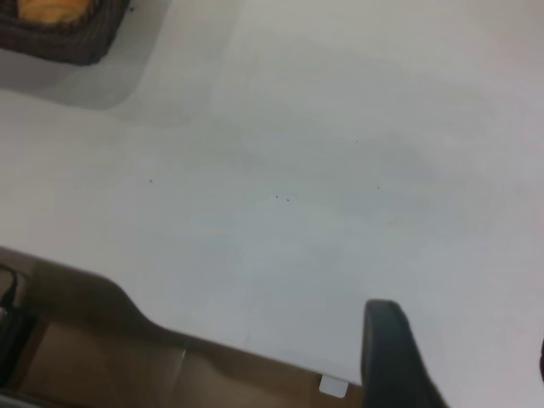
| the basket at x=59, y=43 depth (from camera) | 381 mm. |
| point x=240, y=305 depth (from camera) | 407 mm. |
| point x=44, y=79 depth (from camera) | 464 mm. |
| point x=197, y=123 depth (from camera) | 455 mm. |
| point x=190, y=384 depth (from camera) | 1246 mm. |
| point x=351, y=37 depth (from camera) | 490 mm. |
